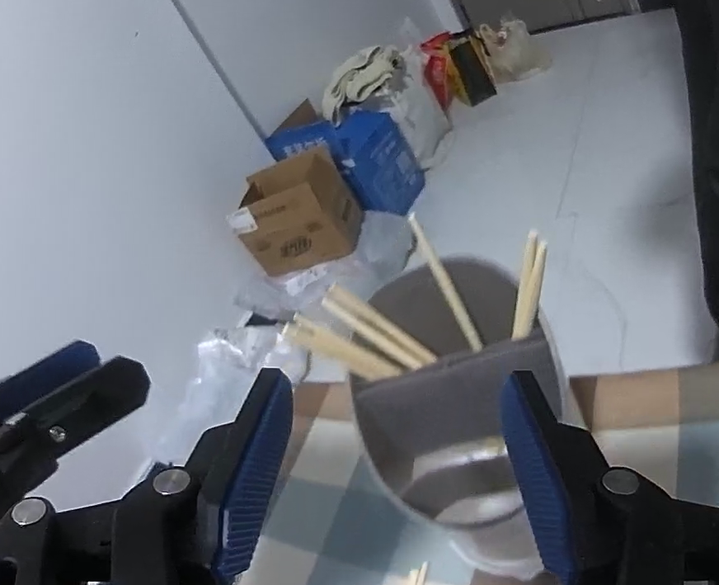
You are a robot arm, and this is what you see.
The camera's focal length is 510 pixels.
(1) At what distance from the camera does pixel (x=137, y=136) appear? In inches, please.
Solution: 42.7
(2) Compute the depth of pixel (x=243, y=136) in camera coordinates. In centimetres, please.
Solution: 133.7
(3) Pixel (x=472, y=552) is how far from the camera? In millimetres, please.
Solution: 271
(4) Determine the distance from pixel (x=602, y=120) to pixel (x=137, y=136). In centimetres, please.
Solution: 129.0
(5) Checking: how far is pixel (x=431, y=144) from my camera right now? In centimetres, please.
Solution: 159.3
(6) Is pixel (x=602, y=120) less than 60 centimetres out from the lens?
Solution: No.
